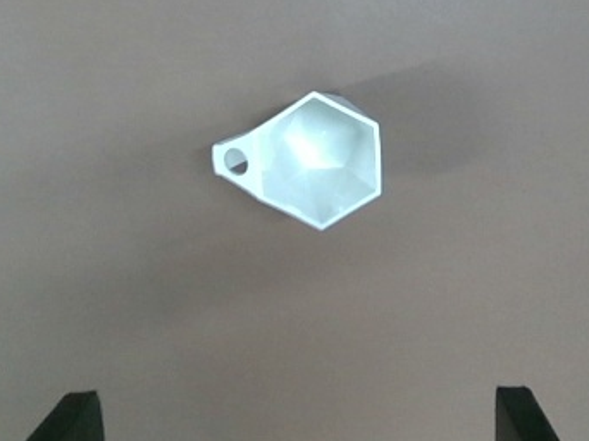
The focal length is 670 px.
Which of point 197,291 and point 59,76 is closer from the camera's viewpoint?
point 59,76

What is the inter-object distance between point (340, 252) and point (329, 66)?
0.145m

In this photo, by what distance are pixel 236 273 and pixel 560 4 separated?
31.9 cm

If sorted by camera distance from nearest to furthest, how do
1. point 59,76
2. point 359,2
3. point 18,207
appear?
1. point 359,2
2. point 59,76
3. point 18,207

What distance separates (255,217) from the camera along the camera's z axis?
0.525 metres

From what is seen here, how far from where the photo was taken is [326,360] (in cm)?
55.5

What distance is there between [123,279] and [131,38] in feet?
0.624

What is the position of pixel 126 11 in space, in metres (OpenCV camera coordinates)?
(-0.123, -0.154, 0.487)

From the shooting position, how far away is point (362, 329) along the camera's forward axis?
0.545m

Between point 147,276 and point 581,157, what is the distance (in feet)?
1.151

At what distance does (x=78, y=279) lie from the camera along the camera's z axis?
0.552 metres

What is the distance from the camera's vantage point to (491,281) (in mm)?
524

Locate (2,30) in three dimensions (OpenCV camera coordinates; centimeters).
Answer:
(-21.7, -14.2, 49.9)

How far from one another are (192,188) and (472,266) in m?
0.227

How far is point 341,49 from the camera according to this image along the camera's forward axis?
1.580ft

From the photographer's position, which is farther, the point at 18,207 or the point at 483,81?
the point at 18,207

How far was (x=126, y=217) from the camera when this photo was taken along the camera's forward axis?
53.4 cm

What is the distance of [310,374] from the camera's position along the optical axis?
56.0 cm

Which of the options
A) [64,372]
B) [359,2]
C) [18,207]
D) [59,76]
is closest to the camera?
[359,2]

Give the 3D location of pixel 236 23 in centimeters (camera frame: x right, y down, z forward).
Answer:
(-4.2, -14.5, 48.3)

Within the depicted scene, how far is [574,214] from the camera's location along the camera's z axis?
0.503 metres

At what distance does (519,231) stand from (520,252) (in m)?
0.017

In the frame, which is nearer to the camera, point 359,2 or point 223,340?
point 359,2
